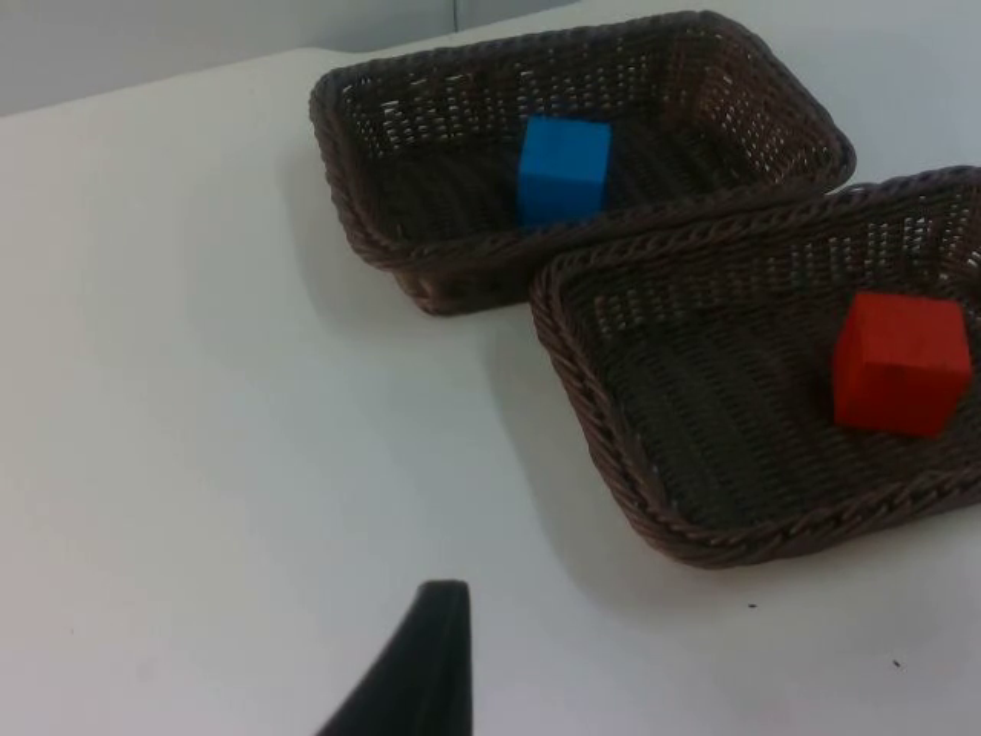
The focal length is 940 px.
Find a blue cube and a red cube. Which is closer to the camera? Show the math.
Blue cube: pixel (567, 152), depth ≈ 54.1 cm
Red cube: pixel (900, 351), depth ≈ 44.9 cm
Comparison: 44.9 < 54.1
Answer: red cube
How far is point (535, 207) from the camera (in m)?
0.550
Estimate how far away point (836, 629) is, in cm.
42.6
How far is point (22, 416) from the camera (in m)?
0.503
